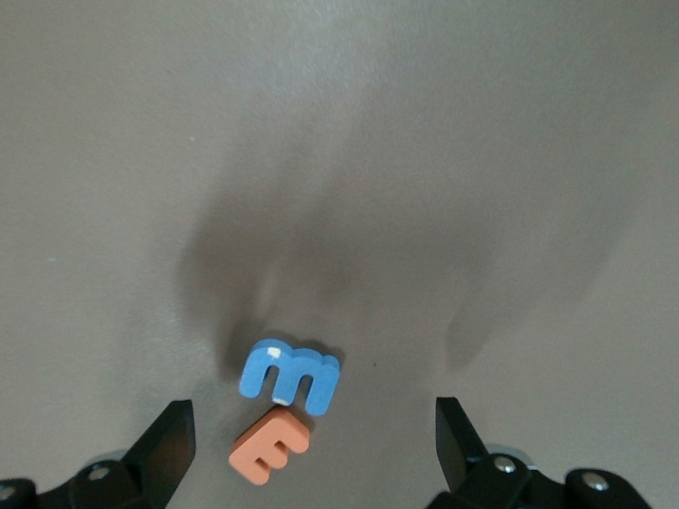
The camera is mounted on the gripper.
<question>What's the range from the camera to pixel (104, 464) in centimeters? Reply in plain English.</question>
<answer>11 centimeters.</answer>
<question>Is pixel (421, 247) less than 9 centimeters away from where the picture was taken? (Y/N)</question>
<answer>N</answer>
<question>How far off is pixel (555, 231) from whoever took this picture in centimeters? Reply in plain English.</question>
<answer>I'd say 16 centimeters.</answer>
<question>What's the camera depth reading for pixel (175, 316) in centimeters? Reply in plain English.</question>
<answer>Roughly 16 centimeters from the viewpoint.</answer>
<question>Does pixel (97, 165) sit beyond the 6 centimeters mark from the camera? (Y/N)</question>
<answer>Y</answer>
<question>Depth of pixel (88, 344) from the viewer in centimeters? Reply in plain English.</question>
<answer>I'd say 16 centimeters.</answer>
